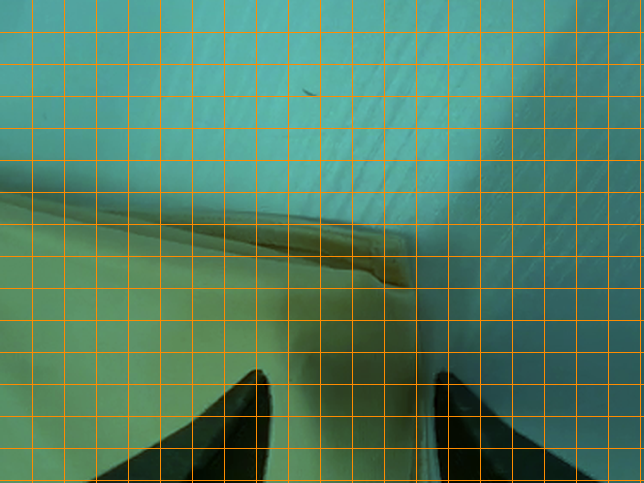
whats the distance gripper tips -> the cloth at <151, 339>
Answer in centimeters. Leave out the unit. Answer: 7
